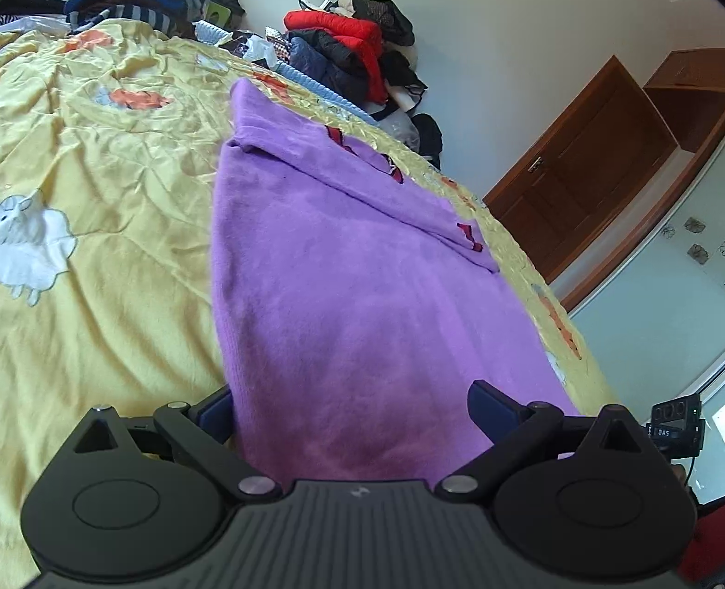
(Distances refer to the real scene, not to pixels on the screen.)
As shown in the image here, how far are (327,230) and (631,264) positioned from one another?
1.647 meters

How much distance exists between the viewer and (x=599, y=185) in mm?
2059

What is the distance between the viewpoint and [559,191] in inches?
85.17

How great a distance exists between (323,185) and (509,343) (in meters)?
0.273

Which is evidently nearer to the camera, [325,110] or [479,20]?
[325,110]

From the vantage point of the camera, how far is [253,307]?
0.173m

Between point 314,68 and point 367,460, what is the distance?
167.4 cm

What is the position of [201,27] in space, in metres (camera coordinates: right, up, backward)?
(-0.503, 0.843, -0.753)

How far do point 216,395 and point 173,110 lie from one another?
306 millimetres

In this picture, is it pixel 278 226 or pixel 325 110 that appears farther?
pixel 325 110

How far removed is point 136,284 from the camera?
0.137 m

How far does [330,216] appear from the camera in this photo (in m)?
0.306

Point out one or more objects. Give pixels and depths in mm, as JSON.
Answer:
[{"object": "wooden door", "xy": [589, 165], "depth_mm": 2006}, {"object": "purple sweater", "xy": [354, 280], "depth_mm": 258}, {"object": "yellow bedspread", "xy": [86, 188], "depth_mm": 146}]

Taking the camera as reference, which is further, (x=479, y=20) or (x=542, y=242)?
(x=542, y=242)

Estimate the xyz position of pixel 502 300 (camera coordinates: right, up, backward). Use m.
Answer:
(0.203, -0.009, -0.471)

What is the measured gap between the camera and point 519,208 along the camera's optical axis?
2304mm

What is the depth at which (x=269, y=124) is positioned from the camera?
1.057 ft

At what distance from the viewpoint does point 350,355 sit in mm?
201
